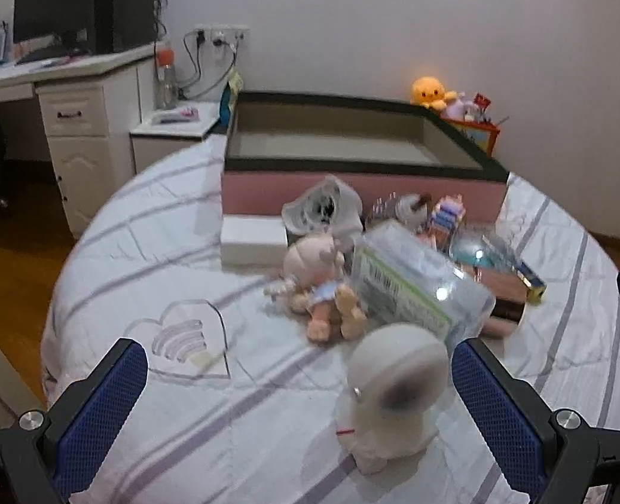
range to the striped white cloth at (245, 440): 165 mm
the doll at (322, 284) observed depth: 239 mm
camera-to-monitor at (54, 3) distance: 1051 mm
